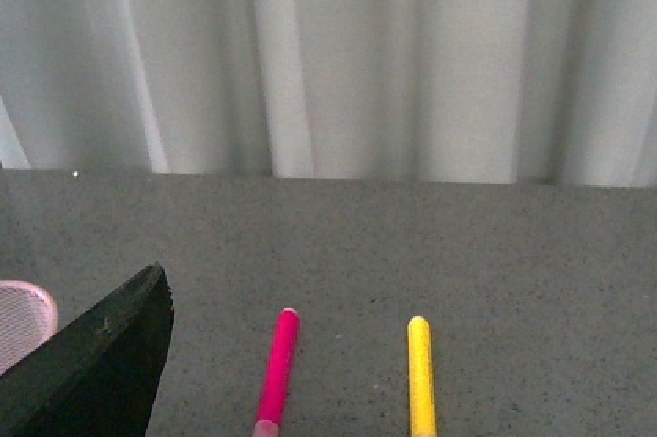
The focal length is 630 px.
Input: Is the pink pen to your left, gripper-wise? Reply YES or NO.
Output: YES
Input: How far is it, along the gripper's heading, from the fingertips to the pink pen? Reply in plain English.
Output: Still 0.237 m.
